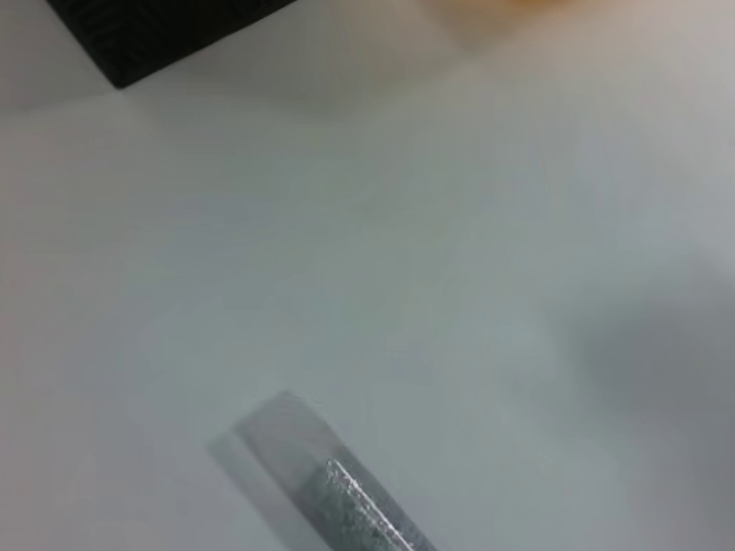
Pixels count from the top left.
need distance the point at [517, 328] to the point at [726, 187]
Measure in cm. 7.8 centimetres
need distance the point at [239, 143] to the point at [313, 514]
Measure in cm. 8.8 centimetres
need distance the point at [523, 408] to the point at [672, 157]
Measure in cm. 8.7 centimetres
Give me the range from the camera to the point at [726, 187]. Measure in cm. 26.4 centimetres
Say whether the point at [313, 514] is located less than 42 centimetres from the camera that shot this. yes
